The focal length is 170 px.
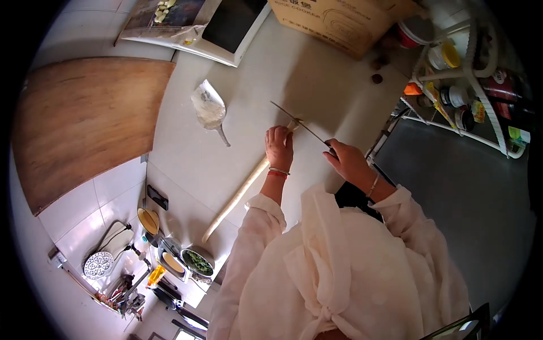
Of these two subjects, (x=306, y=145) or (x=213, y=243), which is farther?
(x=213, y=243)

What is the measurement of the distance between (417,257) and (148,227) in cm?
119.1

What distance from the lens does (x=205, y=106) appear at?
1.739ft

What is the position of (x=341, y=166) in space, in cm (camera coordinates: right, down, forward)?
(14.6, -1.1, 37.1)

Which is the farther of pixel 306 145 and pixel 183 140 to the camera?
pixel 183 140

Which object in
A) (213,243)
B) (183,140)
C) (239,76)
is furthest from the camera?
(213,243)

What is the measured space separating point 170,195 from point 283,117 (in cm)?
65.7

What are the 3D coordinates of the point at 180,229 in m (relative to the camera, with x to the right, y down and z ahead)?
(-0.544, 0.331, 0.836)

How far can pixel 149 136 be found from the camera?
61.7 cm

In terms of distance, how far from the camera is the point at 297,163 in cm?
49.8

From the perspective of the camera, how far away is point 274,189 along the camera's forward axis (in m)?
0.459

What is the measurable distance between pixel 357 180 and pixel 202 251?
2.929 ft

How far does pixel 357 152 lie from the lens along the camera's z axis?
0.370m

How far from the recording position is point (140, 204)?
30.73 inches

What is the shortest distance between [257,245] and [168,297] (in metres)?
2.009

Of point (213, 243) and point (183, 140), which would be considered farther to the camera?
point (213, 243)

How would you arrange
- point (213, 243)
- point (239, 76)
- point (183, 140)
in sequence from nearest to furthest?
1. point (239, 76)
2. point (183, 140)
3. point (213, 243)

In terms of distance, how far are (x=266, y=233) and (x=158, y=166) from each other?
644 mm

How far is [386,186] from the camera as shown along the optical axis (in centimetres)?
33.2

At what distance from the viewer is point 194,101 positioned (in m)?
0.522

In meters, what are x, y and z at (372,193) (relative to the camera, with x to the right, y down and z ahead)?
(0.215, 0.050, 0.347)

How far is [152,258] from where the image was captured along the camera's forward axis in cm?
115.7

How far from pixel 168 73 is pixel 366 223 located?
78.7 centimetres
